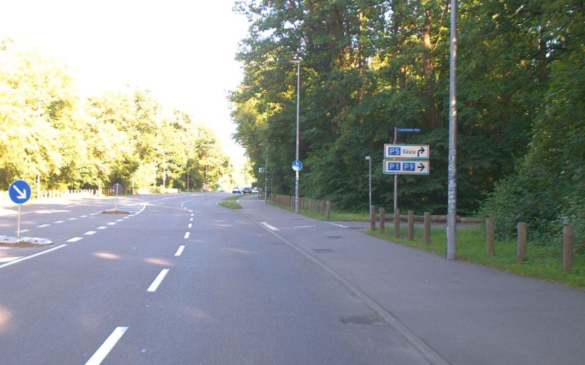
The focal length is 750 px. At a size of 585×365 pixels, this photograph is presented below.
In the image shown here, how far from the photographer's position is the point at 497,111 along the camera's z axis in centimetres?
4150

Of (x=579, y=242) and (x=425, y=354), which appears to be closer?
(x=425, y=354)

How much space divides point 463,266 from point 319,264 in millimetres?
2962

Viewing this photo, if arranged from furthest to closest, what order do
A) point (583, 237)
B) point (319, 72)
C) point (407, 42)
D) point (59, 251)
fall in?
point (319, 72)
point (407, 42)
point (59, 251)
point (583, 237)

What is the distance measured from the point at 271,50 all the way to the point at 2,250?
130 feet

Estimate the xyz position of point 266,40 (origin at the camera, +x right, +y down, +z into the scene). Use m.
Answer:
(-1.86, -9.71, 53.84)

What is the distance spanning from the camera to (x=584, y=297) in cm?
1067

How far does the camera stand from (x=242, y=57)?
54949 millimetres

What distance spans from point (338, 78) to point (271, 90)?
11284mm

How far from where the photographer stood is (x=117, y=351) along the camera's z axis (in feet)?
23.5

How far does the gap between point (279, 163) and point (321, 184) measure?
22729mm

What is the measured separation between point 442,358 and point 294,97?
53.6 meters

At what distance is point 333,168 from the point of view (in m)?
46.8

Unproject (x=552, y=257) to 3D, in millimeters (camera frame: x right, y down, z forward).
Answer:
(5143, 1413, 15165)

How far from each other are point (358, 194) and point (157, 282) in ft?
106

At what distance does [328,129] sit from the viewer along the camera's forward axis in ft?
168

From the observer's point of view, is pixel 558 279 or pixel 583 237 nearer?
pixel 558 279

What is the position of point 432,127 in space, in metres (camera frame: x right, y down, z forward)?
(7.86, -2.93, 42.74)

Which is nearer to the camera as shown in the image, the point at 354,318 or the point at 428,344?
the point at 428,344

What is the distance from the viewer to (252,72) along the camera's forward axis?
56271mm

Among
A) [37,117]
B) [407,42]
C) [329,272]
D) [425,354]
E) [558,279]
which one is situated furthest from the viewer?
[37,117]

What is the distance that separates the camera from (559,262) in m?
13.5

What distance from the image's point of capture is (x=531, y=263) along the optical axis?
46.6 ft
